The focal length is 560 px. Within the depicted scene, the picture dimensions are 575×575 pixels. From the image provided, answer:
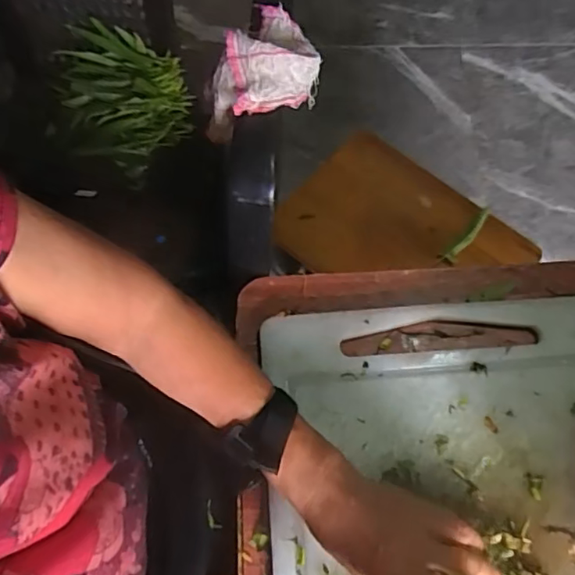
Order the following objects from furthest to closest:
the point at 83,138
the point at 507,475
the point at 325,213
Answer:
the point at 325,213
the point at 83,138
the point at 507,475

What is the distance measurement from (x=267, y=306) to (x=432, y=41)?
93.6 cm

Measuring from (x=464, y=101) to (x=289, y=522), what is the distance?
0.994 m

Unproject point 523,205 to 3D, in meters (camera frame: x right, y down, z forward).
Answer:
(0.469, -0.162, 1.116)

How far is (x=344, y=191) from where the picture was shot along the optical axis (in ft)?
2.757

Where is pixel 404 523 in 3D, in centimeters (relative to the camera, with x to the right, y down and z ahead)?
(8.4, 16.9, 40.1)

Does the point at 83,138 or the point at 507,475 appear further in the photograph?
the point at 83,138

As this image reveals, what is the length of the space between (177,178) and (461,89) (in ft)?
2.533

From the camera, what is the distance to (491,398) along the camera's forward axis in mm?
508

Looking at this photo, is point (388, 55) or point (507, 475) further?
point (388, 55)

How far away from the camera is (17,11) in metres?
0.705

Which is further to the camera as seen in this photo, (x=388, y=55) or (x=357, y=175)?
(x=388, y=55)

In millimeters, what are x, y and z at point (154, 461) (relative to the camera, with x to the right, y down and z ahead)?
(-110, 143, 463)

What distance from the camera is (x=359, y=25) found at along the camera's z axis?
125.9 centimetres

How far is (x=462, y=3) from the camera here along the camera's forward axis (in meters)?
1.247

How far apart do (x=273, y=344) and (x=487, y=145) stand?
2.713 feet

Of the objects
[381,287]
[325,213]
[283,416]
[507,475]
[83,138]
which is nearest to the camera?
[283,416]

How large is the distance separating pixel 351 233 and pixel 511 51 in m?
0.697

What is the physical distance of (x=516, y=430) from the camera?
49.7 cm

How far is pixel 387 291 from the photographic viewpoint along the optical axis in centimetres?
55.5

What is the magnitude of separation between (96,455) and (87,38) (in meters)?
0.560

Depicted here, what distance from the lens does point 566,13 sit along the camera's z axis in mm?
1239

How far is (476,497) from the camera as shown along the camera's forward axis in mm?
468
